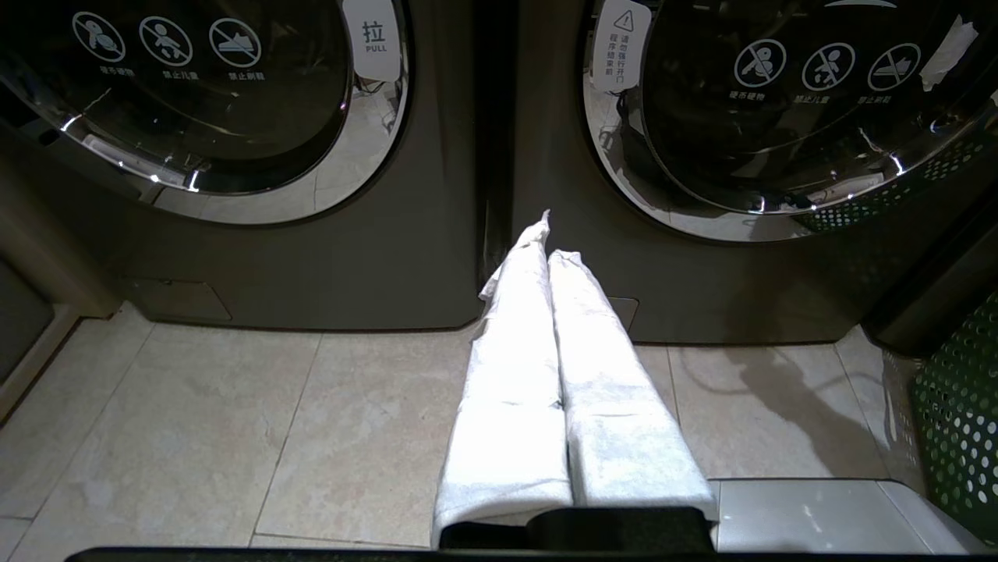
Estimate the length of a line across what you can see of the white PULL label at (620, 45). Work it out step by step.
Actual span ≈ 5.5 cm
Opposite edges: (593, 40), (642, 50)
Span in pixels = √((642 - 593)² + (50 - 40)²) = 50 px
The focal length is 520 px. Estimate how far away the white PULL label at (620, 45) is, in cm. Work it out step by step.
Depth = focal length × actual span / span in pixels = 520 × 5.5 / 50 = 57.2 cm
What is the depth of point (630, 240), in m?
0.786
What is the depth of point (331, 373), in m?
0.957
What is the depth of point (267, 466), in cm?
84.6
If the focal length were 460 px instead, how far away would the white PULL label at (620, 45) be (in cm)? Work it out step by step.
Depth = focal length × actual span / span in pixels = 460 × 5.5 / 50 = 50.6 cm
